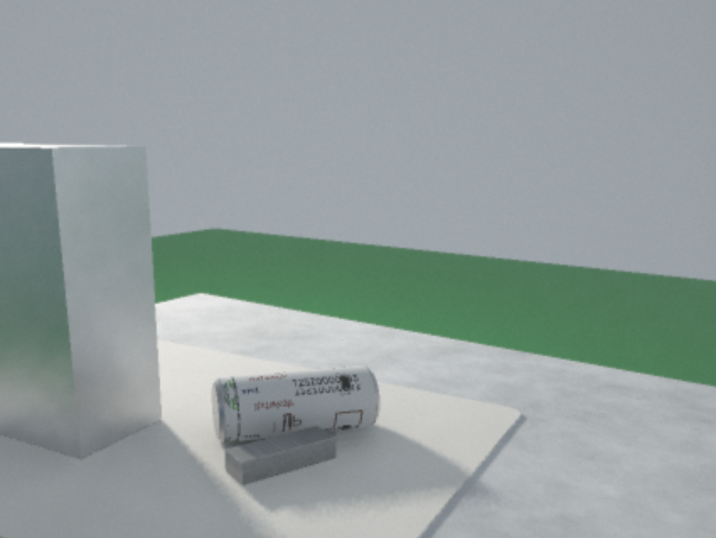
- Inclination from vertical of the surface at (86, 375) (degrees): 0
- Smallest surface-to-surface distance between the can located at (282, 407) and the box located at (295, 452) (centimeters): 0.6
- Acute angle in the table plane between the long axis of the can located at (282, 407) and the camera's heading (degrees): 71
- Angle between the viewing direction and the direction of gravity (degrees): 80
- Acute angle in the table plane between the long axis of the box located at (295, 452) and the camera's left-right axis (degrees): 37
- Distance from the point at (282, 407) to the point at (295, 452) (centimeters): 4.8
